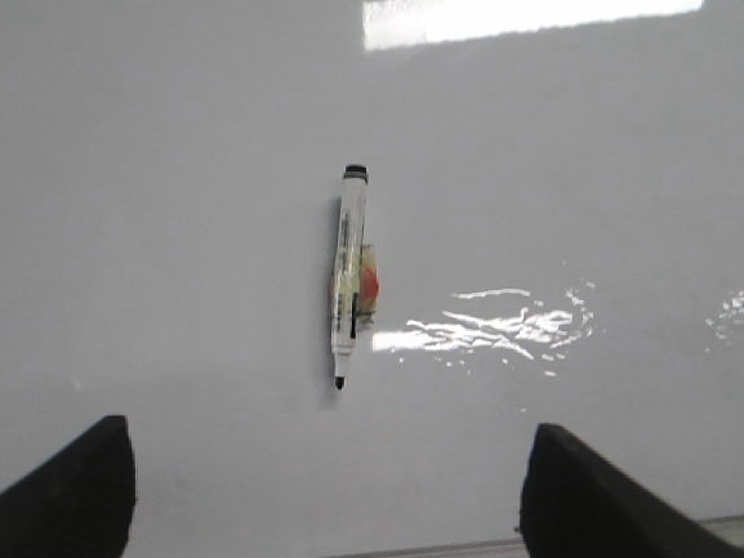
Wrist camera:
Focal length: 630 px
Operator: Verify: TCP axis passes within 0.008 m of the marker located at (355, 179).
Robot: No.
Operator: how far forward must the claw go to be level with the marker
Robot: The gripper's remaining advance to be level with the marker is 0.283 m.
